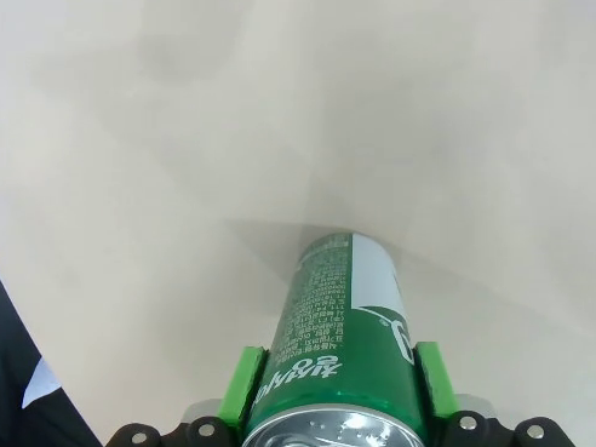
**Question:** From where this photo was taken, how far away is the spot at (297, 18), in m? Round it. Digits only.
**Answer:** 0.18

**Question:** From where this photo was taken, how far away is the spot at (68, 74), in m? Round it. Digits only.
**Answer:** 0.20

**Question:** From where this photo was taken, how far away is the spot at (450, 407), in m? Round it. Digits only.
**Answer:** 0.10

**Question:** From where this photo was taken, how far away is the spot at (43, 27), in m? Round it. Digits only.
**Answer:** 0.19

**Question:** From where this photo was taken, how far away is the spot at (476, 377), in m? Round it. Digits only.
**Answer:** 0.23

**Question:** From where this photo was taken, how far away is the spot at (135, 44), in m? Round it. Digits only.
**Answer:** 0.19

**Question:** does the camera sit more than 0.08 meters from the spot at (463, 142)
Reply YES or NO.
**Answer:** YES

